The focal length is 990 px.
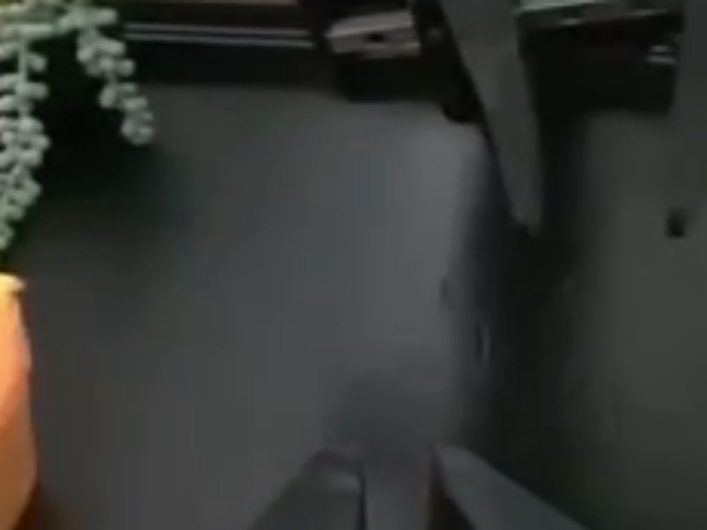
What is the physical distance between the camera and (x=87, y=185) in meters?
0.455

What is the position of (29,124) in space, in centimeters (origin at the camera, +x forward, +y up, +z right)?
(44.6, 6.3, -14.7)

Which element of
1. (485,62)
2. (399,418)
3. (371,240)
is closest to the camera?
(485,62)

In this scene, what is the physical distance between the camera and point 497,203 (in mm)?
435

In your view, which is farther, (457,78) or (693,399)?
(693,399)

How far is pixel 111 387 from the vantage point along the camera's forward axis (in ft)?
1.147

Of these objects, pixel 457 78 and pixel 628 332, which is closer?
pixel 457 78

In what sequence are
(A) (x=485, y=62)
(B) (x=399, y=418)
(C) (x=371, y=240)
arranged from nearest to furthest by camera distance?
(A) (x=485, y=62)
(B) (x=399, y=418)
(C) (x=371, y=240)

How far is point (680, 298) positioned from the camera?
0.384 m

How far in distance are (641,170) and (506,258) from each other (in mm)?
94

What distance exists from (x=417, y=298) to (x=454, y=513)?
0.298 meters

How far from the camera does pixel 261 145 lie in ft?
1.572

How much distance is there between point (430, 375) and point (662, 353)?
8.4 cm

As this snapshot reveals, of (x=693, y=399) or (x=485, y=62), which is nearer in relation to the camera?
(x=485, y=62)

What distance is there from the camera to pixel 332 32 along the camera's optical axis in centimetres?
32.0

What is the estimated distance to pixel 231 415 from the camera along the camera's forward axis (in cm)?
33.8

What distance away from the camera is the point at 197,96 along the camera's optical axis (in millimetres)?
520

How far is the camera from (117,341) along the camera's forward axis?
1.211 feet

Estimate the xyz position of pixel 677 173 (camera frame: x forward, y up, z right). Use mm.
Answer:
(253, 23, 81)

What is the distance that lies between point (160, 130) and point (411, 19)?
22.8cm

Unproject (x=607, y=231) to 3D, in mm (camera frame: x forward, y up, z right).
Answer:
(420, 13, 105)

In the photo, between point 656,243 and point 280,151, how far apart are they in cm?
17.6

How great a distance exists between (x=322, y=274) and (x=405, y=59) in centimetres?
10.2
